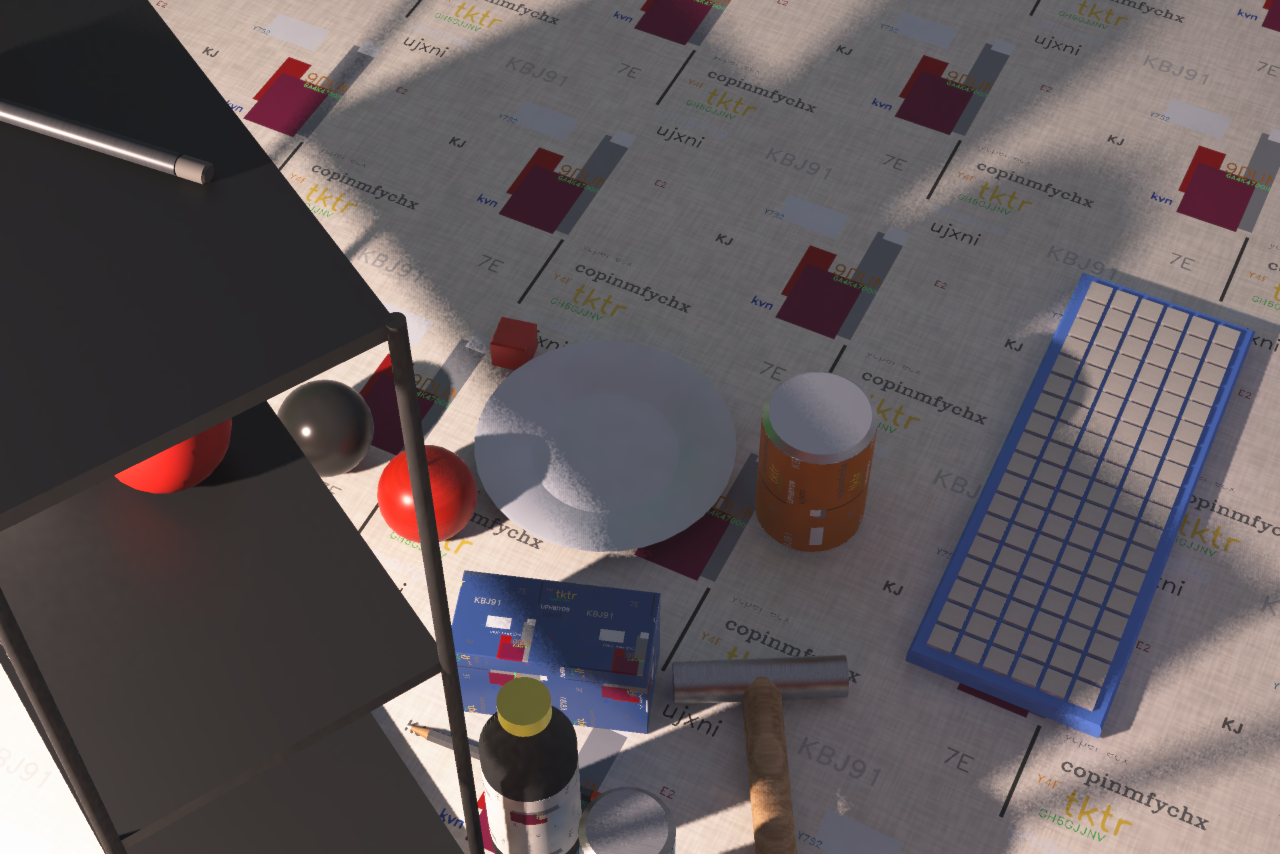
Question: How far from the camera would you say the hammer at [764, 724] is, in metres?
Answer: 1.25

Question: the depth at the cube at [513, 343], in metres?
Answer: 1.44

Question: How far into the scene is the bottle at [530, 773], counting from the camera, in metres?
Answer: 1.13

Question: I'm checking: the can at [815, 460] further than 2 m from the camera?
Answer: no

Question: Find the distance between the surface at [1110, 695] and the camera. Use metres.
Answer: 1.28

